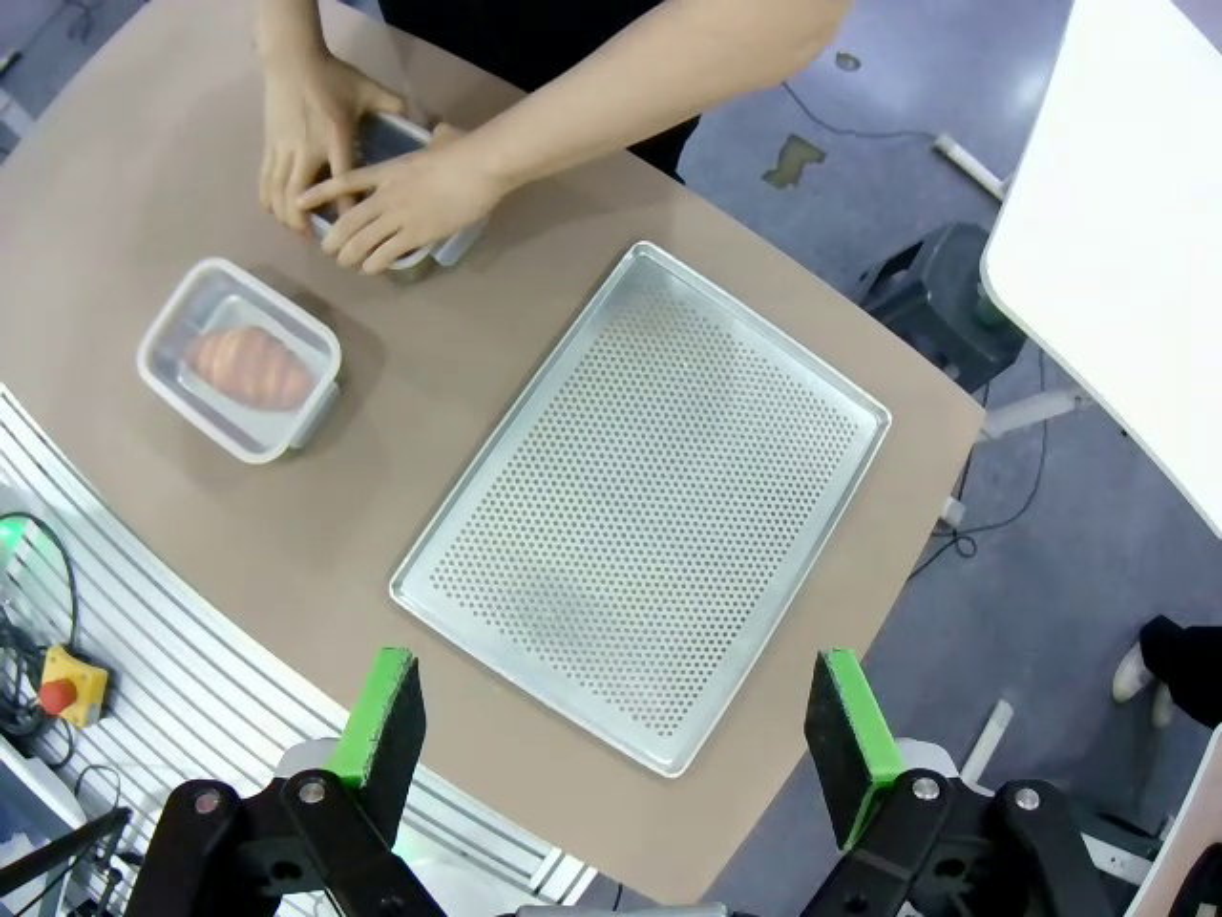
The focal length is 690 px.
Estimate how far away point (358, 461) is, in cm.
59.2
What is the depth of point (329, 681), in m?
0.562
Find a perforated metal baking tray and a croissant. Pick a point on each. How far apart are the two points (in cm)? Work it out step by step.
Perforated metal baking tray: at (617, 554), depth: about 60.4 cm
Croissant: at (249, 363), depth: about 55.1 cm
Difference across the image: about 36.8 cm
Depth difference = 60.4 - 55.1 = 5.3 cm
Total distance = sqrt(difference across the image^2 + depth difference^2) = sqrt(36.8^2 + 5.3^2) = 37.2 cm
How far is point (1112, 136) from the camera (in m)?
0.767
